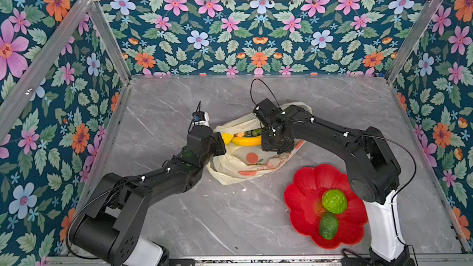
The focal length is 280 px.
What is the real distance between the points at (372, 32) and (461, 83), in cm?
35.4
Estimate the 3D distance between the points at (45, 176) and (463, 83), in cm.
129.1
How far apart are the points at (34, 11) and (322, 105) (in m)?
1.00
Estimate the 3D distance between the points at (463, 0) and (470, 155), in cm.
48.3
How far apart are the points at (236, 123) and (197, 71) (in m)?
0.39
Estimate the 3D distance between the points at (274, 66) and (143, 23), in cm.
56.5
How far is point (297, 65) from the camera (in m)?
1.23
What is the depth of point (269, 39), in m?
1.12
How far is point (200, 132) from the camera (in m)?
0.72
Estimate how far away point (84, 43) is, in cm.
98.2
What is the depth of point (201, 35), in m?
1.11
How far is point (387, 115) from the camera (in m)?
1.10
